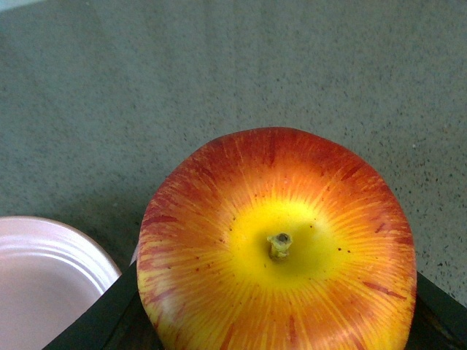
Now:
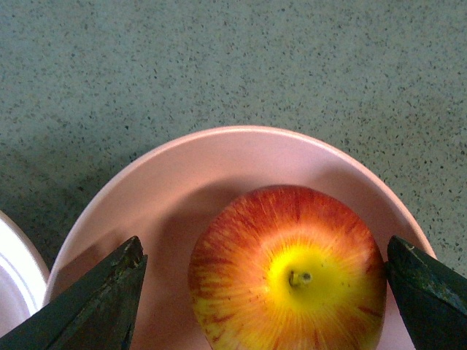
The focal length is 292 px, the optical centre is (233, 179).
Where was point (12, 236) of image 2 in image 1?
[99, 252]
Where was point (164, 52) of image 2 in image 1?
[189, 120]
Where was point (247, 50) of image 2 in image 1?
[249, 113]
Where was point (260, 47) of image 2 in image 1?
[259, 110]
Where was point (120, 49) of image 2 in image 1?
[158, 121]
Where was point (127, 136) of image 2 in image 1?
hidden
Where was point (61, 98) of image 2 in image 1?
[119, 159]
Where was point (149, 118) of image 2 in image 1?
hidden
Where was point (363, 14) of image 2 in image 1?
[338, 77]
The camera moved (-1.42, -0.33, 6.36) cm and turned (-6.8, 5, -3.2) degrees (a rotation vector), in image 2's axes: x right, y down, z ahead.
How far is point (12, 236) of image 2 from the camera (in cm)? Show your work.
Match in image 1: (99, 252)
Lens distortion: small
Corrected for the turn = (99, 252) rotated by (6.8, -5, 3.2) degrees = (67, 210)
Shift in x = 67 - 12 = 55 px
Pixels from centre = 67 - 233 = -166 px
Depth = (focal length * move right - pixels from centre * move ahead) / shift = (292 * (-1.42) - (-166) * 6.36) / 55 = (-414.64 - (-1055.76)) / 55 = 641.12 / 55 = 11.7 cm
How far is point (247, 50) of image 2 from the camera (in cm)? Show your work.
Match in image 1: (249, 113)
Lens distortion: small
Corrected for the turn = (249, 113) rotated by (6.8, -5, 3.2) degrees = (228, 76)
Shift in y = 76 - 50 = 26 px
Pixels from centre = 76 - 179 = -103 px
Depth = (focal length * move down - pixels from centre * move ahead) / shift = (292 * (-0.33) - (-103) * 6.36) / 26 = (-96.36 - (-655.08)) / 26 = 558.72 / 26 = 21.5 cm
